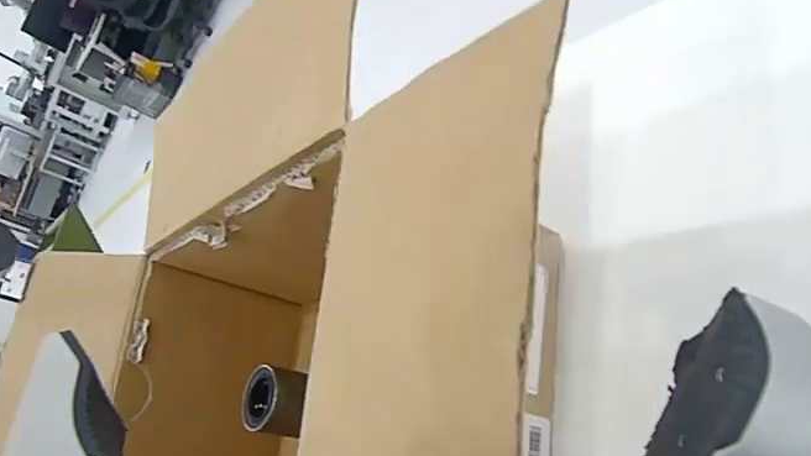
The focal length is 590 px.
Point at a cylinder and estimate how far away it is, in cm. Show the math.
Location: (263, 401)
Edge pixels: (268, 434), (278, 368)
Apparent size = sqrt((278 - 268)^2 + (434 - 368)^2) = 67 px
Real size ≈ 4.8 cm
Distance from the camera = focal length * real size / apparent size = 590 * 4.8 / 67 = 42.3 cm
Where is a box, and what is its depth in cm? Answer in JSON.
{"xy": [433, 291], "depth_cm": 17.5}
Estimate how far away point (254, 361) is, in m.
0.537
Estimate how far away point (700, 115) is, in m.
0.308
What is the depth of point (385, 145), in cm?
21.7
